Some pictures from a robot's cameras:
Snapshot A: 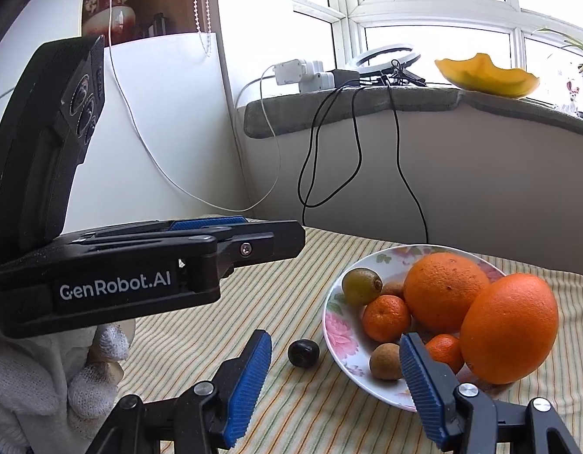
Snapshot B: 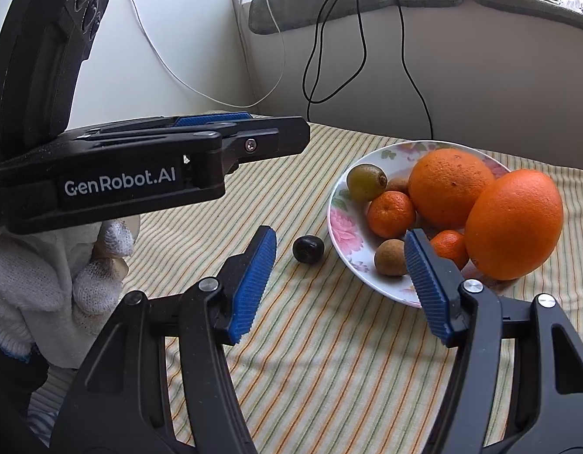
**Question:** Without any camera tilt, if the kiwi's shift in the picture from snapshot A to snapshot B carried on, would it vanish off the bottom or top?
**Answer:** top

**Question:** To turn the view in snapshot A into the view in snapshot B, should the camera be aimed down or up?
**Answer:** down

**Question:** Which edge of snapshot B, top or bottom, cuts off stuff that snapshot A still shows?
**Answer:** top

